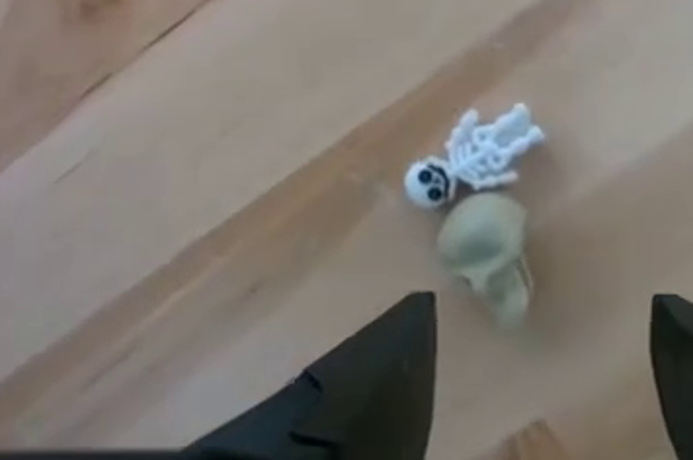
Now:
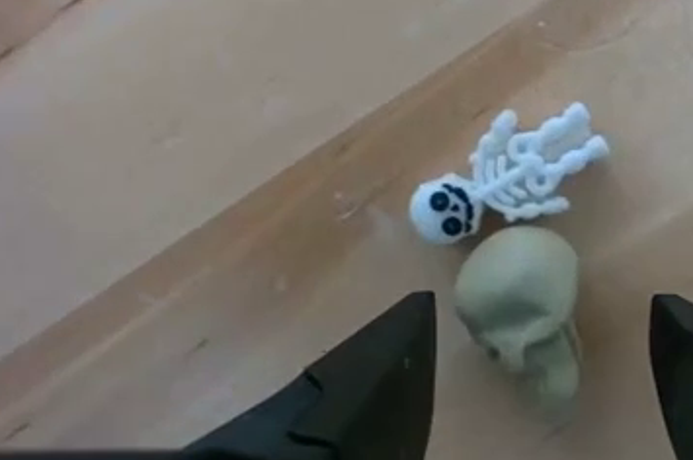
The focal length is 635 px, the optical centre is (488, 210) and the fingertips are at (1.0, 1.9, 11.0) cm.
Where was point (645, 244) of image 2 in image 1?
[576, 202]
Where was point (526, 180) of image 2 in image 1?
[486, 159]
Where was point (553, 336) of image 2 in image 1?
[508, 267]
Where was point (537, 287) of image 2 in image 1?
[496, 235]
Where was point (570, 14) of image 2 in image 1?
[519, 36]
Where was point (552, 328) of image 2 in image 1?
[508, 261]
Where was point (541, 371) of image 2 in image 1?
[501, 293]
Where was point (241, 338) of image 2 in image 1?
[285, 283]
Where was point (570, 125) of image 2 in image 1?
[516, 120]
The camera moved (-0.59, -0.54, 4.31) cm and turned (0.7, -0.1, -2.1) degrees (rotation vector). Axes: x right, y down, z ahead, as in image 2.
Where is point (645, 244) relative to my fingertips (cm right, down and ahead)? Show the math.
Match in image 1: (576, 202)
Lens distortion: small
Without the rotation = (576, 202) rotated by (-0.7, 0.1, 2.1) degrees = (577, 213)
Parallax in x = 577 - 645 = -68 px
Pixels from centre = 577 - 488 = 89 px
Depth = (focal length × move right - pixels from centre × move ahead) / parallax = (635 × (-0.59) - 89 × 4.31) / (-68) = (-374.65 - 383.59) / (-68) = -758.24 / (-68) = 11.2 cm
Right of the camera = (x - centre x) × depth / focal length = (645 - 488) × 11.2 / 635 = 2.8 cm
Down from the camera = (y - centre y) × depth / focal length = (244 - 210) × 11.2 / 635 = 0.6 cm
Offset = (right, down, depth) - fingertips = (2.8, 0.6, 11.2) - (1.0, 1.9, 11.0) = (1.8, -1.3, 0.2) cm
Between the fingers? maybe
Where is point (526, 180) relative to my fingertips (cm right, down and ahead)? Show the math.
Match in image 1: (486, 159)
Lens distortion: small
Without the rotation = (486, 159) rotated by (-0.7, 0.1, 2.1) degrees = (489, 167)
Parallax in x = 489 - 526 = -37 px
Pixels from centre = 489 - 488 = 1 px
Depth = (focal length × move right - pixels from centre × move ahead) / parallax = (635 × (-0.59) - 1 × 4.31) / (-37) = (-374.65 - 4.31) / (-37) = -378.96 / (-37) = 10.2 cm
Right of the camera = (x - centre x) × depth / focal length = (526 - 488) × 10.2 / 635 = 0.6 cm
Down from the camera = (y - centre y) × depth / focal length = (180 - 210) × 10.2 / 635 = -0.5 cm
Offset = (right, down, depth) - fingertips = (0.6, -0.5, 10.2) - (1.0, 1.9, 11.0) = (-0.4, -2.4, -0.8) cm
Between the fingers? no
